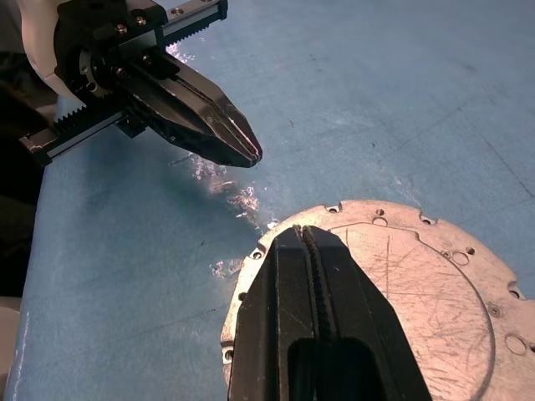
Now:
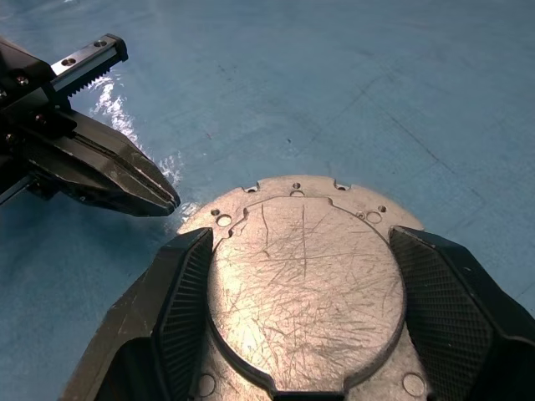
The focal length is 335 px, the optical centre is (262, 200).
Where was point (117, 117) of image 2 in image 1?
hidden
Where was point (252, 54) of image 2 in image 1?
[346, 48]
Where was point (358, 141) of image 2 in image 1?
[446, 159]
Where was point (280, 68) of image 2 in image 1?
[373, 68]
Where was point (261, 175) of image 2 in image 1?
[341, 174]
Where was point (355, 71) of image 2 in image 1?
[453, 84]
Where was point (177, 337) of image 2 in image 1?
on the gripper
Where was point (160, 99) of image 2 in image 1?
[248, 78]
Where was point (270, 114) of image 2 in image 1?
[357, 114]
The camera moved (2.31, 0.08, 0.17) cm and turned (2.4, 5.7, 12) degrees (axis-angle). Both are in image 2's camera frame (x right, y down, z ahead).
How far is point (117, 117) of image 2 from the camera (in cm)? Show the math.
Same point in image 1: hidden, so can't triangulate
Estimated depth ~ 24.3 cm
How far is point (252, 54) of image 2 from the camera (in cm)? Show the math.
Same point in image 1: (346, 48)
Lens distortion: small
With the camera's turn undone = (346, 48) rotated by (-2.4, -5.7, -12) degrees = (280, 56)
Disparity in x = 280 - 252 = 28 px
Pixels from centre = 280 - 262 = 18 px
Depth = (focal length * move right - pixels from centre * move ahead) / disparity = (335 * 2.31 - 18 * 0.17) / 28 = (773.85 - 3.06) / 28 = 770.79 / 28 = 27.5 cm
